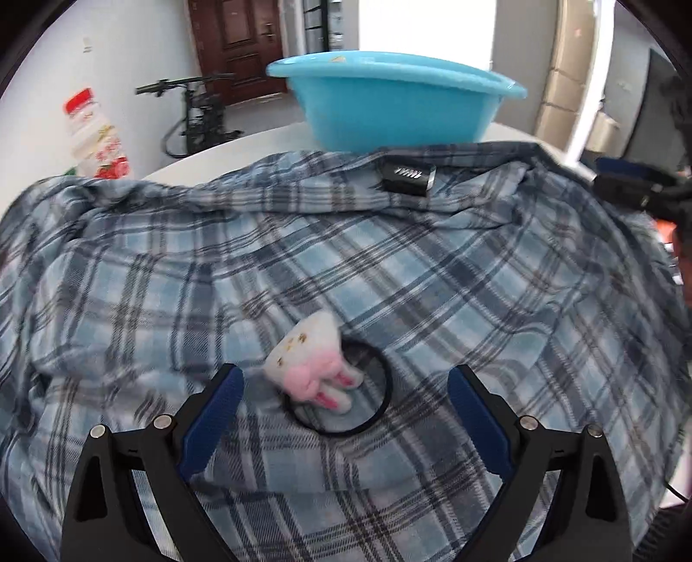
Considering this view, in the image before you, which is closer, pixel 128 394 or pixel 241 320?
pixel 128 394

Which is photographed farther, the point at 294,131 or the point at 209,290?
the point at 294,131

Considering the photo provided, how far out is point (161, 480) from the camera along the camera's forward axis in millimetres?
40

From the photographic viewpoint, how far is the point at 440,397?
0.115 meters

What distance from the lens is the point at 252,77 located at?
8.630ft

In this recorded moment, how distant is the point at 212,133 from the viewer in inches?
50.24

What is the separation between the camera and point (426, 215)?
197 millimetres

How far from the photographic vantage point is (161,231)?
0.628ft

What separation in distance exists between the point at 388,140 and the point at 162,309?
23.5 cm

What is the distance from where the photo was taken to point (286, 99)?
2.777 meters

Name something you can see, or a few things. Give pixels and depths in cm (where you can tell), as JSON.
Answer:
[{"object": "blue plaid shirt", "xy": [432, 281], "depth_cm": 17.6}, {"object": "small black box", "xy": [406, 174], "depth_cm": 19.6}, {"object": "black ring", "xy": [371, 419]}, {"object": "blue basin", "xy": [398, 108], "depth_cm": 18.2}, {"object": "red-capped drink bottle", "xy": [97, 138]}]

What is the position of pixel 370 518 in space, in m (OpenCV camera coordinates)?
(0.012, 0.112, 0.096)

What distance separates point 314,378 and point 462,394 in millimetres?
67

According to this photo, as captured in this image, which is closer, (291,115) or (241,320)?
(241,320)

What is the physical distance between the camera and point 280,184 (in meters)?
0.204

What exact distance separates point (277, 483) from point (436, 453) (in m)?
0.074

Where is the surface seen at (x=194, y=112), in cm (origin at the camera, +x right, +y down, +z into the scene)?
(-93.3, -110.7, 116.1)

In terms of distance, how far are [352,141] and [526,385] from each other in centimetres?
25.8
